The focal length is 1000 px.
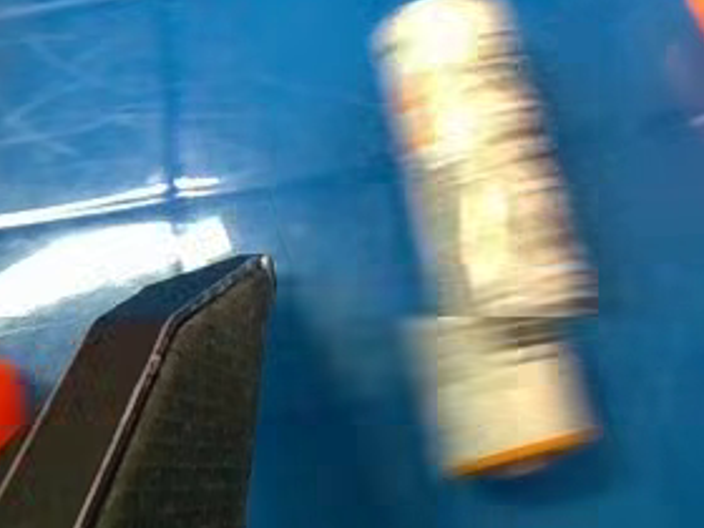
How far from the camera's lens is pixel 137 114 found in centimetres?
12.3

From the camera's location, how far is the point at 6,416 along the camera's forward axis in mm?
109

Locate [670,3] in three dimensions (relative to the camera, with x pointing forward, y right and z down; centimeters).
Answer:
(11.6, 3.8, -3.2)

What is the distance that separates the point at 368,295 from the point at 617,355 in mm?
28

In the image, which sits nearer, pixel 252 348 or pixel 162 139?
pixel 252 348

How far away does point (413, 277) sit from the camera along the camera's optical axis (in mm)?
112

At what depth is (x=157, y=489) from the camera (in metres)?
0.071

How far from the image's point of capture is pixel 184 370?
0.078 meters

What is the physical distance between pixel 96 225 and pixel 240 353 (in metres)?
0.039

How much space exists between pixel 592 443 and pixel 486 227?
2.6 centimetres

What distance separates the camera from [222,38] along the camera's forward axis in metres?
0.125

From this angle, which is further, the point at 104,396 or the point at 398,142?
the point at 398,142

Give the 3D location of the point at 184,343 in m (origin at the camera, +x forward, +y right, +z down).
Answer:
(0.079, -0.013, 0.006)

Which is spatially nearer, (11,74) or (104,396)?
(104,396)

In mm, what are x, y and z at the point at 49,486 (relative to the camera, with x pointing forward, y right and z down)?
(66, -19, 14)

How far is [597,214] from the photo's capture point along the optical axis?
0.362ft

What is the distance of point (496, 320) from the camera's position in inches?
3.94

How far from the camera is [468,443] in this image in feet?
0.326

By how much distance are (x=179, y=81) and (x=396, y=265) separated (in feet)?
0.119

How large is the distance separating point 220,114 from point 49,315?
3.1 centimetres

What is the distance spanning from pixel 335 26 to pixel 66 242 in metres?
0.042
